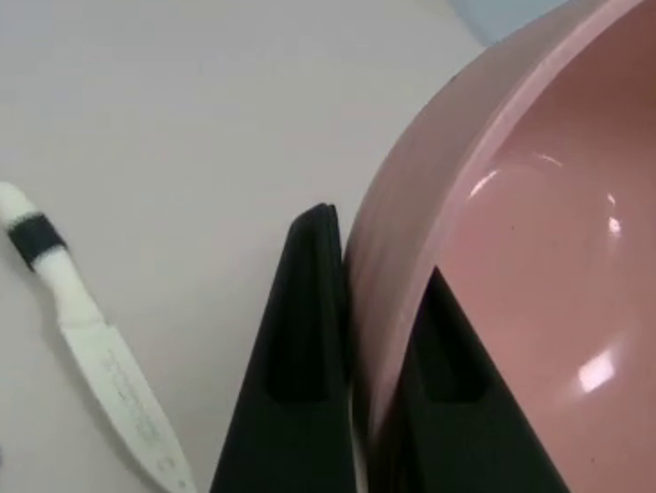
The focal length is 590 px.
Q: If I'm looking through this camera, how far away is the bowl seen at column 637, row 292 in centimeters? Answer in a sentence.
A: In camera coordinates, the bowl seen at column 637, row 292 has a depth of 16.3 cm.
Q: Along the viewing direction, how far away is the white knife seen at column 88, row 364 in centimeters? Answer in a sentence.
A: The depth of the white knife seen at column 88, row 364 is 29.2 cm.
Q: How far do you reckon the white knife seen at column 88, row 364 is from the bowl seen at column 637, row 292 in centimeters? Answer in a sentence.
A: Measured point to point, the white knife seen at column 88, row 364 and the bowl seen at column 637, row 292 are 24.7 cm apart.
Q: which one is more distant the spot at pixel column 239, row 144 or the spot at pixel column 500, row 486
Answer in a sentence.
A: For the spot at pixel column 239, row 144 versus the spot at pixel column 500, row 486, the deeper object is the spot at pixel column 239, row 144.
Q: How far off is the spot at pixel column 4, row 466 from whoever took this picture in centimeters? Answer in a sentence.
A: The distance between the lens and the spot at pixel column 4, row 466 is 25.5 cm.
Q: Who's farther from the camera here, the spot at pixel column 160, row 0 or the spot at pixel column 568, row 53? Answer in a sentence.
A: Comparing the spot at pixel column 160, row 0 with the spot at pixel column 568, row 53, the object at greater depth is the spot at pixel column 160, row 0.
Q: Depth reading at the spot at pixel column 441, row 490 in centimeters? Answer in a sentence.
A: In this image, the depth of the spot at pixel column 441, row 490 is roughly 6.4 cm.
